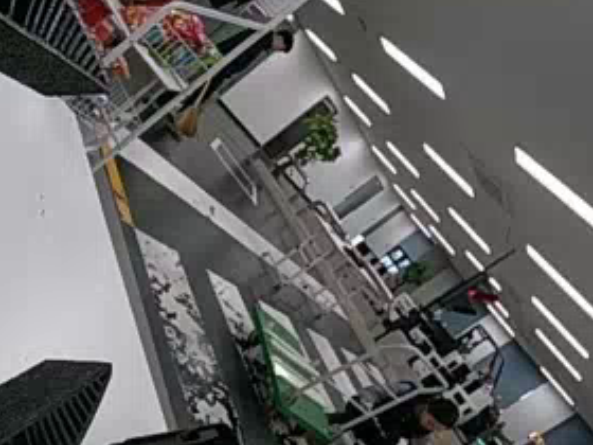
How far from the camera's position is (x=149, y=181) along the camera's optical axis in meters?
3.418

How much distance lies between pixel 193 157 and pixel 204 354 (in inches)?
124.69

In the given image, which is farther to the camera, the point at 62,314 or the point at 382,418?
the point at 382,418

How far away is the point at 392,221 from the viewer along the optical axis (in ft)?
34.871

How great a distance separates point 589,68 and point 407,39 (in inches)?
112.23

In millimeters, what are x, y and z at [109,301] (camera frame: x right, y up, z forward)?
(-276, -117, 664)

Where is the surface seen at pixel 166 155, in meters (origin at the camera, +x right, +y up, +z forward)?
(-1.232, 0.630, 4.300)

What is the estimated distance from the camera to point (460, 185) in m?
7.509

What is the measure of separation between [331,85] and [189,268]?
7.034 metres

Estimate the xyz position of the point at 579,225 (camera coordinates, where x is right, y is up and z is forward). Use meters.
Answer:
(2.766, -0.031, 4.582)

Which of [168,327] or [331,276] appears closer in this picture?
[168,327]

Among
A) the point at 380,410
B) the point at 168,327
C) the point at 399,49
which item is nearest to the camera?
the point at 168,327

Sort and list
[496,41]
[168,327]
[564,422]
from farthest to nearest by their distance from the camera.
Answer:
[564,422] > [496,41] > [168,327]

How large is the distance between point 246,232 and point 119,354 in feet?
14.578

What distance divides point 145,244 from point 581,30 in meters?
2.821

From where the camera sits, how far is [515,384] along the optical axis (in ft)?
38.853

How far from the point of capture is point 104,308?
644 millimetres

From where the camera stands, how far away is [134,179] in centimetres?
320.1

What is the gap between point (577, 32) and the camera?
2737 millimetres

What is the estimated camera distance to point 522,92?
12.580ft

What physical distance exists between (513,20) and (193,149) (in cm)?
359.8

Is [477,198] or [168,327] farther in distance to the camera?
[477,198]

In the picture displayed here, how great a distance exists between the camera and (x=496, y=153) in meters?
5.281
